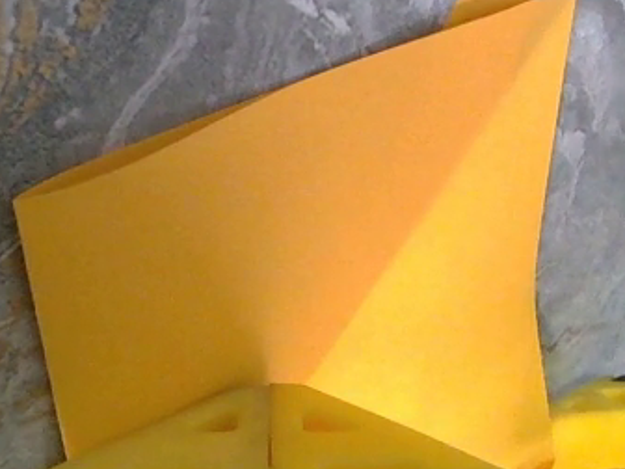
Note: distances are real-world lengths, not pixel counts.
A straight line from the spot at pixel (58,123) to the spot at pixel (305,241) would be 3.8 cm long.
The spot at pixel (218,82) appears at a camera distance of 7.3 cm.
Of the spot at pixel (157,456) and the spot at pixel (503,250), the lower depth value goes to the spot at pixel (157,456).
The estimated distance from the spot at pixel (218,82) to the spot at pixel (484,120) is 5.5 cm.
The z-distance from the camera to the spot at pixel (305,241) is 9.1 cm.
